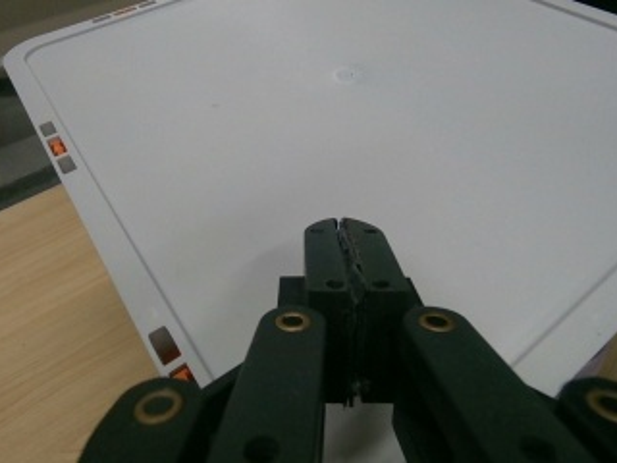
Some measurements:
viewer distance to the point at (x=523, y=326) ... 103mm
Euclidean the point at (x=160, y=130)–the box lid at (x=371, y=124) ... 79mm
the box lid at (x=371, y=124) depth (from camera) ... 155mm
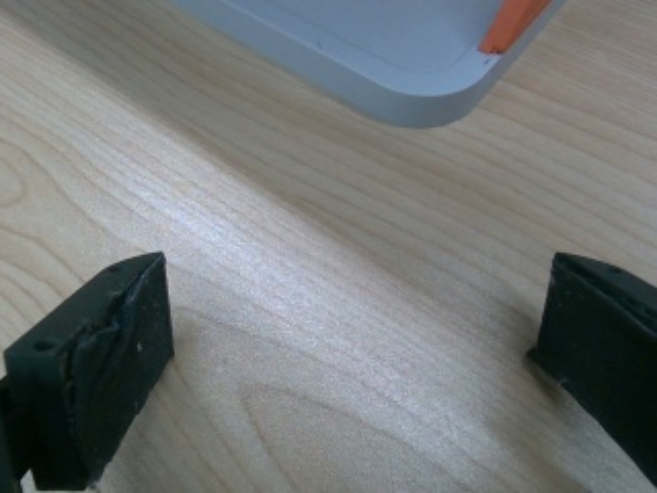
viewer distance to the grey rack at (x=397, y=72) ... 127mm
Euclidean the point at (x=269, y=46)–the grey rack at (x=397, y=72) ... 43mm
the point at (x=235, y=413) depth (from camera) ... 93mm
